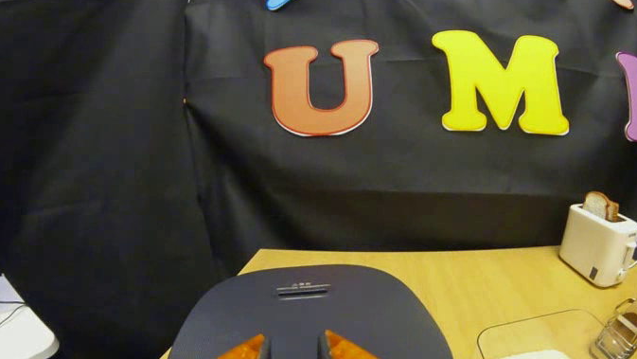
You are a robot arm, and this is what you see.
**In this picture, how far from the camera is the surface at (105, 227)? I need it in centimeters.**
68.1

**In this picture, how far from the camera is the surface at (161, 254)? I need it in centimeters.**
83.3

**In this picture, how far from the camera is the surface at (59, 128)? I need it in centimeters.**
55.6

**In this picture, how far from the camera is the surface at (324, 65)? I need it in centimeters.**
75.5

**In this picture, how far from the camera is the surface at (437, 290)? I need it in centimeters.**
54.0

